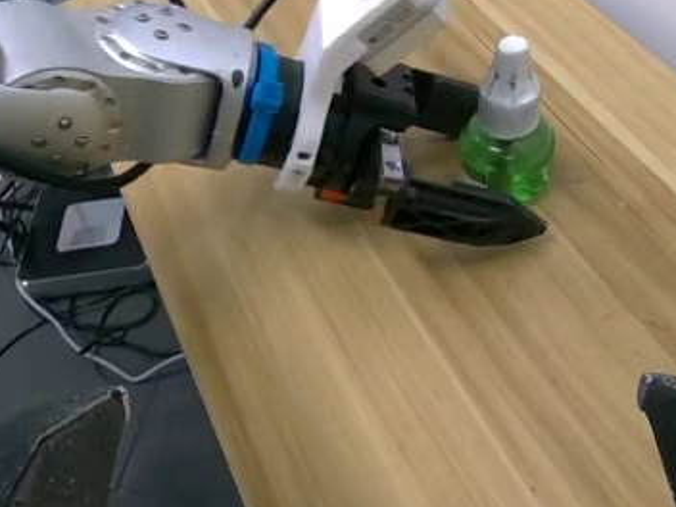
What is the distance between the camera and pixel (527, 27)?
about 0.457 metres
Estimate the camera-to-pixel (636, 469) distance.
about 0.277 metres
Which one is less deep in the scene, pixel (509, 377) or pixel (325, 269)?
pixel (509, 377)
